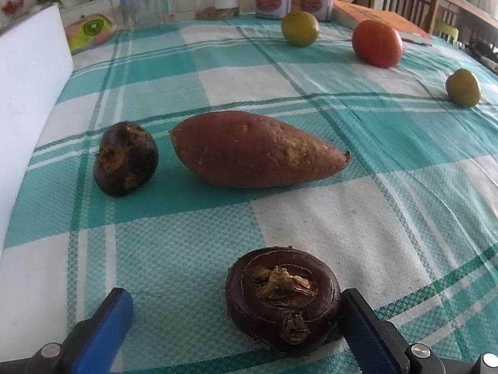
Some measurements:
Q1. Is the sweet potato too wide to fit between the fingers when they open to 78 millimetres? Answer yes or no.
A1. no

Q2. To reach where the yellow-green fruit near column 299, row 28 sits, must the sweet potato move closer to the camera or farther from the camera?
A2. farther

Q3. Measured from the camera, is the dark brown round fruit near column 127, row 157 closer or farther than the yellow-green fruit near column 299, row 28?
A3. closer

